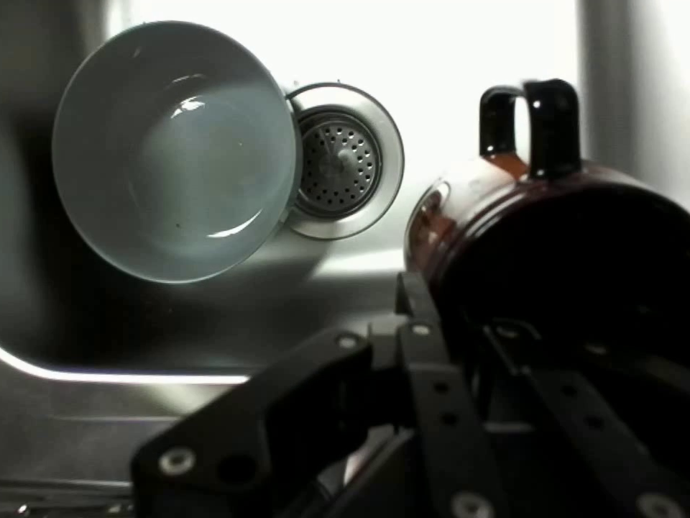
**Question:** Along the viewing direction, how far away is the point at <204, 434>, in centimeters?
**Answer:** around 9.0 cm

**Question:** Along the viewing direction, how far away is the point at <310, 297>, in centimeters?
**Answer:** around 42.4 cm

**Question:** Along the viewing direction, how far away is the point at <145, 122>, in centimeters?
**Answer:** around 42.2 cm

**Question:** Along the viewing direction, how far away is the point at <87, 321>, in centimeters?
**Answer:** around 39.6 cm

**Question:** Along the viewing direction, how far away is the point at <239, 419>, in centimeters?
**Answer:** around 9.4 cm

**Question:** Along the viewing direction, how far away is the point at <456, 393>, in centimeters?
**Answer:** around 9.7 cm

